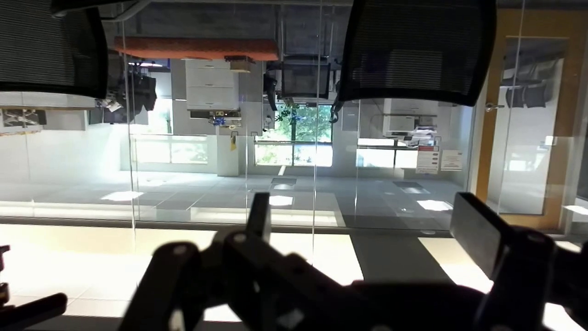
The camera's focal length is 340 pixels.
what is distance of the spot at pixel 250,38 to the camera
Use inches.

~140.4 inches

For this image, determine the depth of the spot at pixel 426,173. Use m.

~4.283 metres

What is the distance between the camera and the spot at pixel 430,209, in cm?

~430.2 centimetres

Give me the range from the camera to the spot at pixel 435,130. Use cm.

~420.5 centimetres

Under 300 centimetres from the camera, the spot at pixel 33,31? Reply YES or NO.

YES

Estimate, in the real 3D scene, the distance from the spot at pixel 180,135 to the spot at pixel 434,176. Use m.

~3.443 metres

